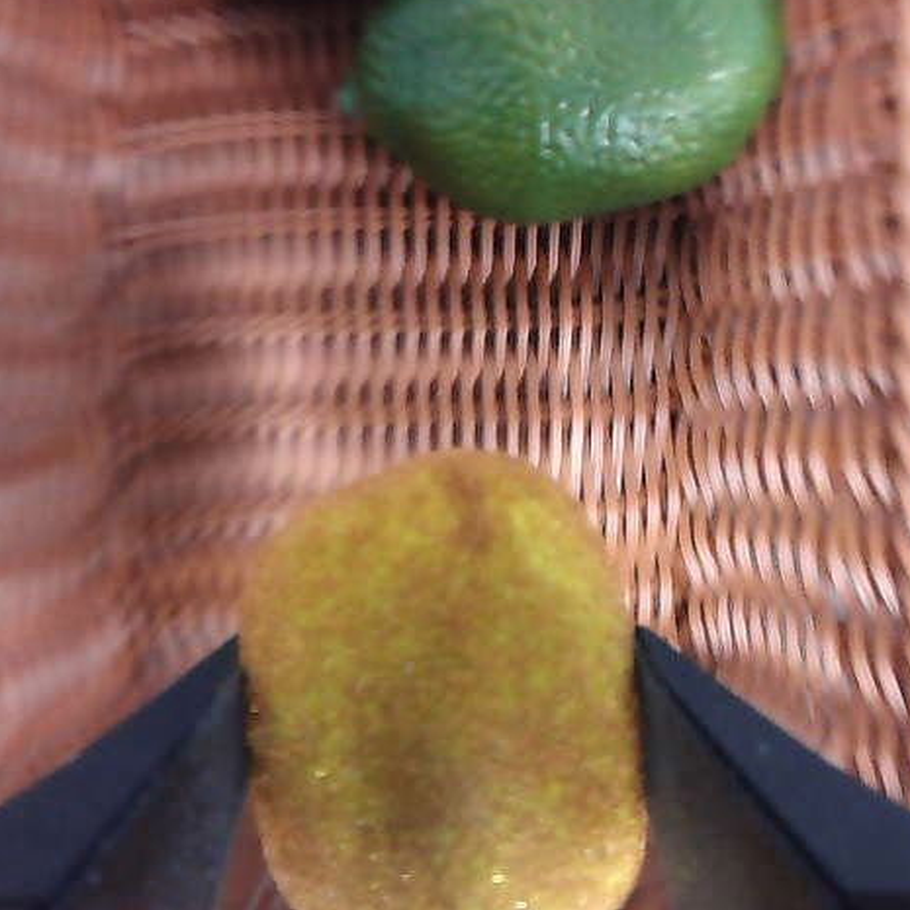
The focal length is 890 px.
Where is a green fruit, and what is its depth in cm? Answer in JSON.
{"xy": [568, 81], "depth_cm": 15.6}
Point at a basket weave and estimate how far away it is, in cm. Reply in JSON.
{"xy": [40, 364], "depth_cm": 18.2}
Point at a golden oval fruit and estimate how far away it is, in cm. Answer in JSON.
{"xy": [445, 687], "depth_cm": 11.1}
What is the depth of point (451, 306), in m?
0.206
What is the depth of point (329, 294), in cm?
20.3
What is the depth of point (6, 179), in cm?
17.4
